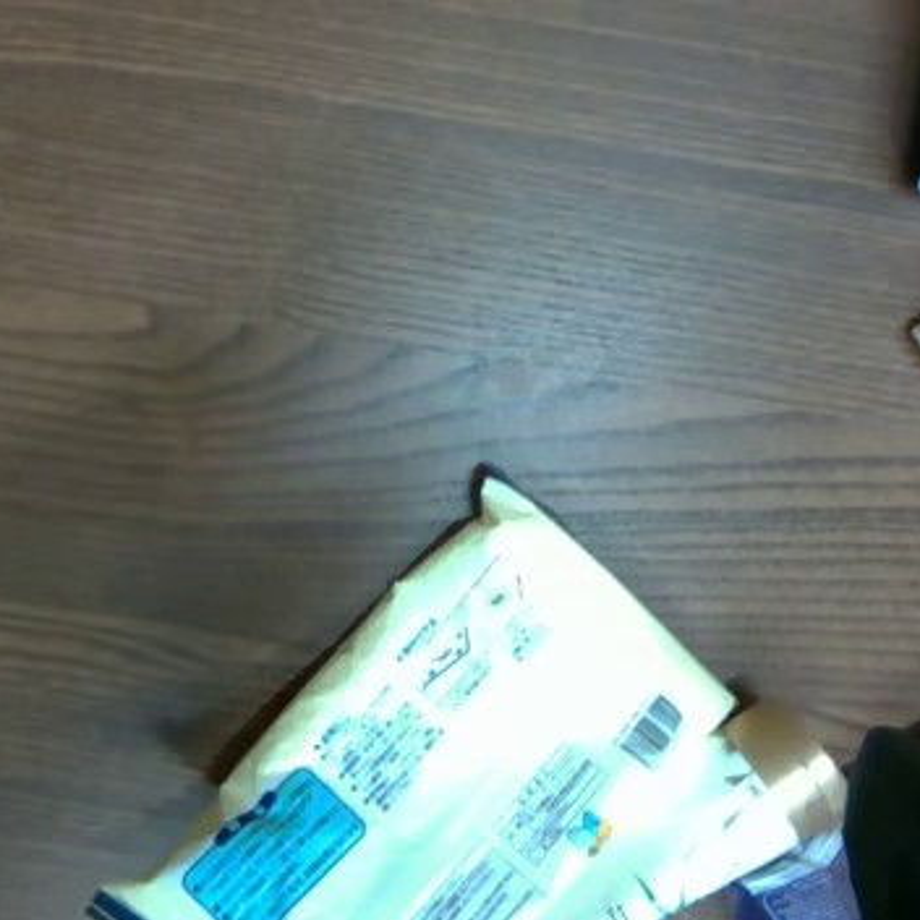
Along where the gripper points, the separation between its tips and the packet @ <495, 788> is 15.5 centimeters.
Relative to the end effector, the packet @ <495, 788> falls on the right.
